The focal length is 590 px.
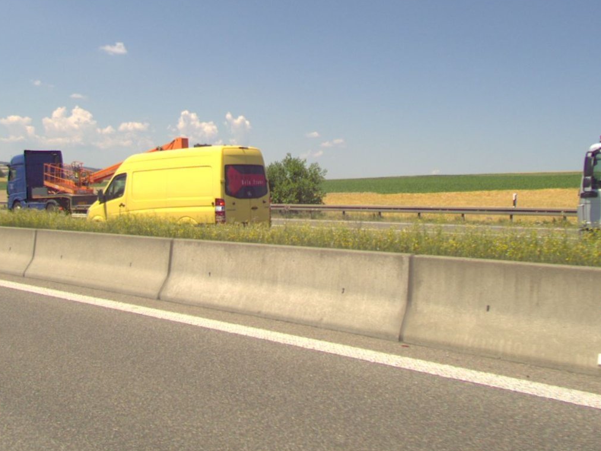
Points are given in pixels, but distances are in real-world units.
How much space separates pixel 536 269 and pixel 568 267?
0.83 feet

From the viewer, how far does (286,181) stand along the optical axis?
13351 mm

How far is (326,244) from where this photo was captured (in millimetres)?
7401

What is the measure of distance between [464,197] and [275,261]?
72870 mm

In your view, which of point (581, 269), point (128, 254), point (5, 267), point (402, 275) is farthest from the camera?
point (5, 267)

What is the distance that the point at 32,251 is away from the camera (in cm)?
997

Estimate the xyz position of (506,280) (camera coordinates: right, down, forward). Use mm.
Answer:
(1782, 459, 5425)

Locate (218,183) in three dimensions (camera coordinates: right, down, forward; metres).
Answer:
(-1.92, -0.94, 13.52)

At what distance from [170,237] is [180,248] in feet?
5.04

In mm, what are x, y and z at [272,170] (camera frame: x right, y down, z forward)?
(-633, -1196, 13012)

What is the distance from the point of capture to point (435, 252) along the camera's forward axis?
693 centimetres

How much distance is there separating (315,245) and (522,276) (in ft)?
8.85

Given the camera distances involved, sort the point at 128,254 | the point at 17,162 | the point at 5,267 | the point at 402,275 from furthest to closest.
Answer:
the point at 17,162 → the point at 5,267 → the point at 128,254 → the point at 402,275

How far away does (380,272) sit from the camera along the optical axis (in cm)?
616

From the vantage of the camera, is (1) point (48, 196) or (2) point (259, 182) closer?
(2) point (259, 182)

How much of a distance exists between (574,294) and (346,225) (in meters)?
4.04

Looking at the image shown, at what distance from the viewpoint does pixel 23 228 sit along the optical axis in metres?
10.6

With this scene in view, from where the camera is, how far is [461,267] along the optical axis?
5712 mm

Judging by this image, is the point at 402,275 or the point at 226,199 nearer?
the point at 402,275

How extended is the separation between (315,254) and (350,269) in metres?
0.48

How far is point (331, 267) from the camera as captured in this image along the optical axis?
646 cm

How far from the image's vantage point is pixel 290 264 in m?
6.77

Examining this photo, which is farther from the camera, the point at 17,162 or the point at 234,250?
the point at 17,162
